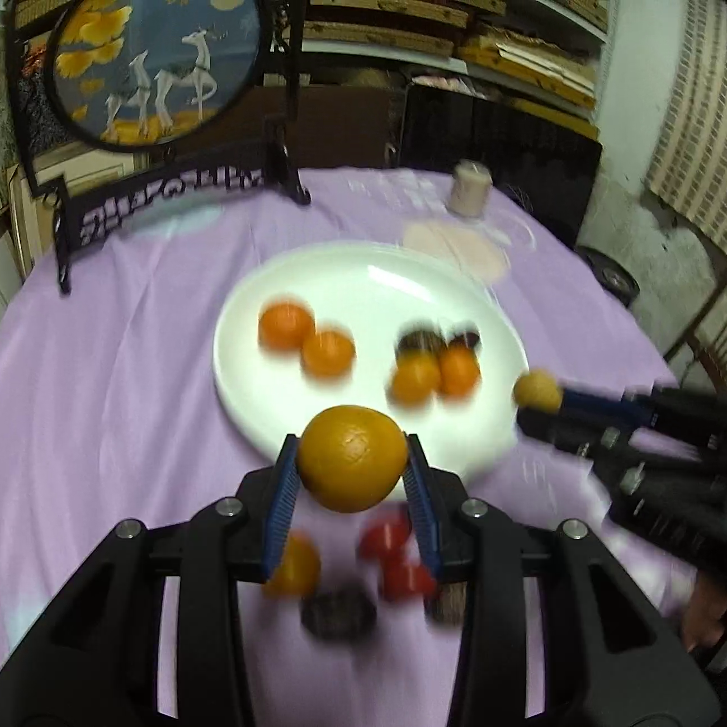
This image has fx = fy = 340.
Operator: Taking the orange tomato located at [416, 377] as the fixed target, in which direction, right or left, must the orange fruit located at [283, 326] travel within the frame?
Robot: right
Operator: Check this for me: is the orange fruit located at [283, 326] wider than 9 cm?
Robot: no
Operator: Based on the image, is the orange tomato located at [416, 377] more than 2 cm across?
Robot: yes
Operator: What is the camera-frame offset (left/right, up/down, forward/back) of the white plate located at [367, 288] relative to the orange tomato located at [416, 377]? (Unit: cm)
Robot: left by 2.9 cm / up by 8.2 cm / forward by 10.5 cm
